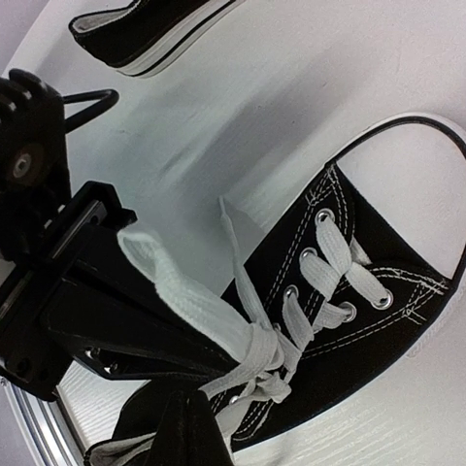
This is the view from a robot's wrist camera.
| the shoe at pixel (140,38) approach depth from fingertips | 7.4 in |
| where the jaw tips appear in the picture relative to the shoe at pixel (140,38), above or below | below |
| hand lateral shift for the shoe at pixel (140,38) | 1.5 in to the left |
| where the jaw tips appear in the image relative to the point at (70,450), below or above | above |
